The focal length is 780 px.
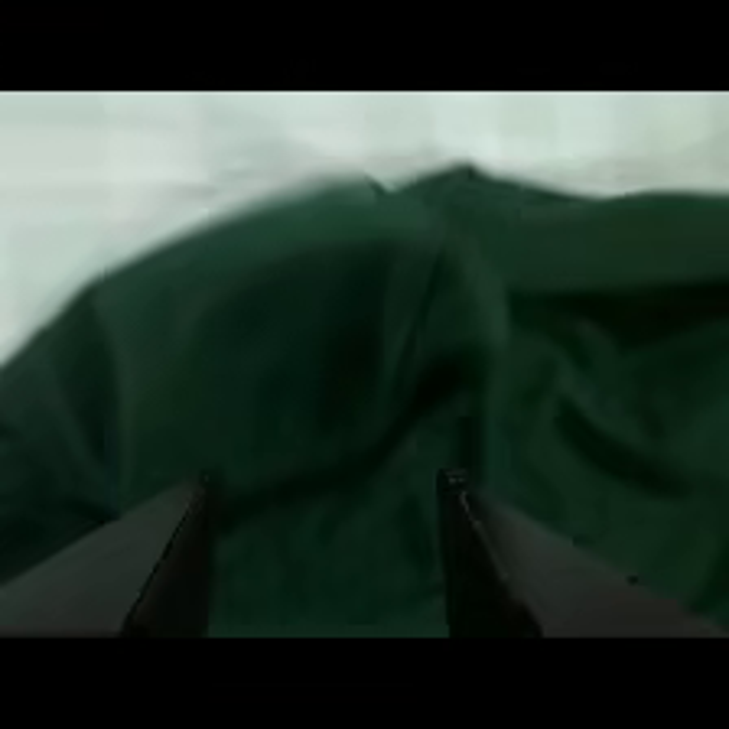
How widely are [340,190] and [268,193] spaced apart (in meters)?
0.032

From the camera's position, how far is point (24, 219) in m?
0.288

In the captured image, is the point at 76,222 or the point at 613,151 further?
the point at 613,151

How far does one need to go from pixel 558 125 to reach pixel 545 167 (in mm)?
24

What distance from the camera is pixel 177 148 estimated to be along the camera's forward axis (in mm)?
314

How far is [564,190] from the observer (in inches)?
15.99

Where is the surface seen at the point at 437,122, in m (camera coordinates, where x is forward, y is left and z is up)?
(0.370, -0.046, 0.121)

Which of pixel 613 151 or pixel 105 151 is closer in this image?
pixel 105 151

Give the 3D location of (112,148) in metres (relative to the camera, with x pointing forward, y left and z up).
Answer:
(0.302, 0.088, 0.089)

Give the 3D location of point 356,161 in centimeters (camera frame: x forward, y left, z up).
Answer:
(35.0, -0.7, 9.7)

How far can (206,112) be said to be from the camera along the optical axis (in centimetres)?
31.9

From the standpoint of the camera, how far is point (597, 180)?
0.416 meters

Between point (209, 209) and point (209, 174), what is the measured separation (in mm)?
14

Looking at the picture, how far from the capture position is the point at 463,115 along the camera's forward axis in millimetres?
376

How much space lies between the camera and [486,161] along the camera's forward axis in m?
0.383

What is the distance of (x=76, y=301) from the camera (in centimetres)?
29.3

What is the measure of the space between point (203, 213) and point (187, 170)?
1.8 cm

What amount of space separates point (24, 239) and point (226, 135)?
0.301 ft

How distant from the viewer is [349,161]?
13.72 inches

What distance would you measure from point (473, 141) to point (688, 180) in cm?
15.4
